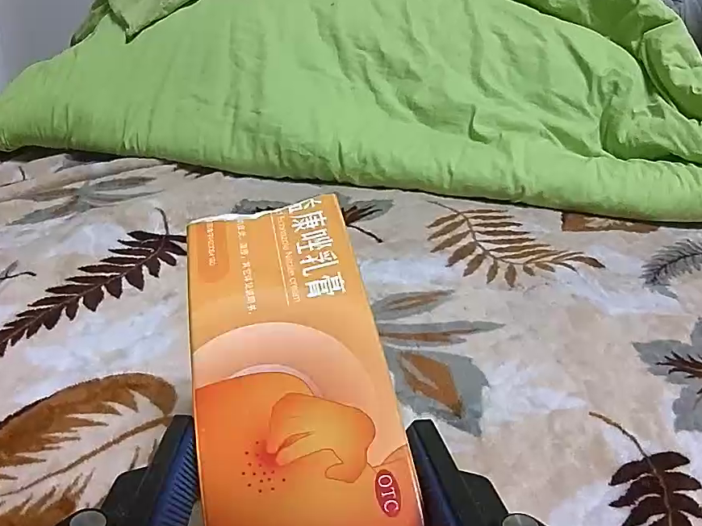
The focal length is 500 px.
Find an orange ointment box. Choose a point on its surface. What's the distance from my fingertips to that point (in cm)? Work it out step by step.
Where the fingertips would meet: pixel (303, 437), depth ≈ 12.9 cm
Orange ointment box: pixel (301, 443), depth ≈ 10.1 cm
Forward = object depth - fingertip depth = 10.1 - 12.9 = -2.8 cm
Right of the fingertips ≈ -0.1 cm
Down from the fingertips ≈ -0.7 cm
Straight-line distance = √(forward² + right² + down²) = √((-2.8)² + (-0.1)² + (-0.7)²) = 2.9 cm
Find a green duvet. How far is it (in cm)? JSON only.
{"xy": [467, 46], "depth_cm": 54.7}
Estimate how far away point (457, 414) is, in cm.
24.1
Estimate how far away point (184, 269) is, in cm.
37.6
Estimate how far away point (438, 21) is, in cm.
56.0
